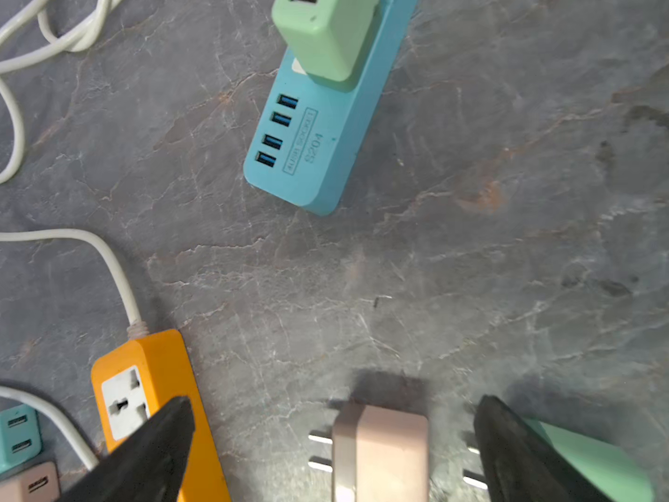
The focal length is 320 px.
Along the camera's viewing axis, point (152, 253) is 23 cm out.
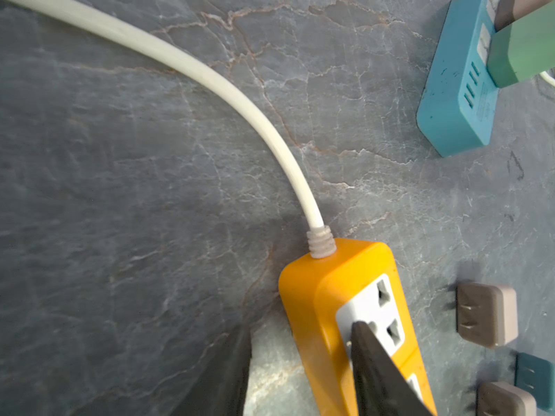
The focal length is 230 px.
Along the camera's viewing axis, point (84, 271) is 9 cm out.
